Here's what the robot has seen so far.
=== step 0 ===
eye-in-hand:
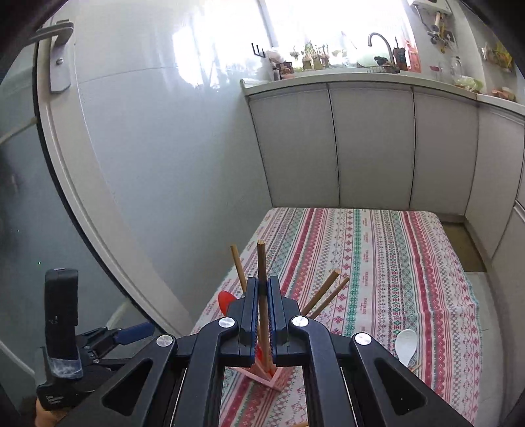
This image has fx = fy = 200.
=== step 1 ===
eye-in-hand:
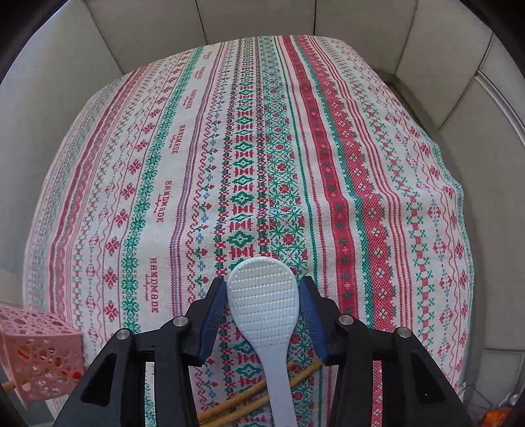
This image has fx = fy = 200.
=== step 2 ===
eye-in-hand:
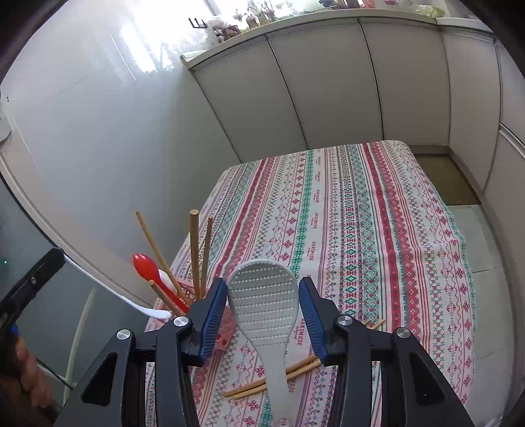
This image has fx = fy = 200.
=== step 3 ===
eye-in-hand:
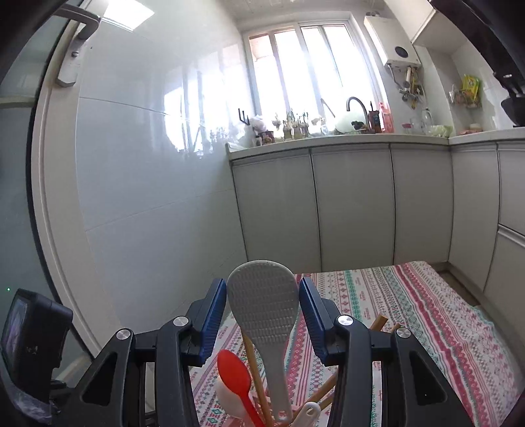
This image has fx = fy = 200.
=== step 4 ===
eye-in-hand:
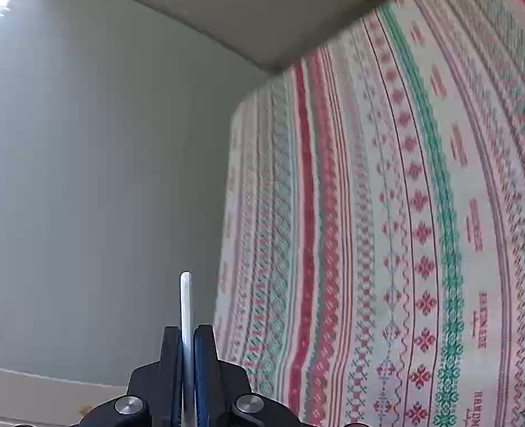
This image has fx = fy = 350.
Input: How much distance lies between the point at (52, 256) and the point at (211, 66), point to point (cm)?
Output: 60.1
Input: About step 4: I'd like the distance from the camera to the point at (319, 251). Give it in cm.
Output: 35.4
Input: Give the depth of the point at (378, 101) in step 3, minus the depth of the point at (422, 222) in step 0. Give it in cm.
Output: 73.4
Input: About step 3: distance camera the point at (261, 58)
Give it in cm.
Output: 139.0
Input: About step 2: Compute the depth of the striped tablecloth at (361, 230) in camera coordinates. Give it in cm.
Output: 33.5
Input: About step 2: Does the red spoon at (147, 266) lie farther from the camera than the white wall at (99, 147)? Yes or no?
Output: no
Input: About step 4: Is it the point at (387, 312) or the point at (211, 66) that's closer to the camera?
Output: point at (387, 312)
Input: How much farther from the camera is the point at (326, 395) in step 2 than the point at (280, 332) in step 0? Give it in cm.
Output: 11.3
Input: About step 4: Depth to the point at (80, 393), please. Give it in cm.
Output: 33.4
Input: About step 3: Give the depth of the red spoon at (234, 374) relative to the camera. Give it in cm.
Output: 13.7
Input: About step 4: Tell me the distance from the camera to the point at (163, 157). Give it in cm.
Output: 66.1
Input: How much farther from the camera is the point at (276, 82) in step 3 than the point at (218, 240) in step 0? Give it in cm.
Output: 65.8
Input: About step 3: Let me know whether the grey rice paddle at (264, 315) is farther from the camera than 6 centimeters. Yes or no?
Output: yes
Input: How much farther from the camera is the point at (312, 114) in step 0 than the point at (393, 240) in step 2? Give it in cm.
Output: 52.7
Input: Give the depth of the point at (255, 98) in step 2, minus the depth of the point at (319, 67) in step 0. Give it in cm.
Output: -23.7
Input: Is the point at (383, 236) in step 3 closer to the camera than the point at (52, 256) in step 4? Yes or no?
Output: no
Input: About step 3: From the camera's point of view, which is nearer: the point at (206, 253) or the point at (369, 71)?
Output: point at (206, 253)
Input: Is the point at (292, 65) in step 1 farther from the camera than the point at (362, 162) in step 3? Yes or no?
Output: no
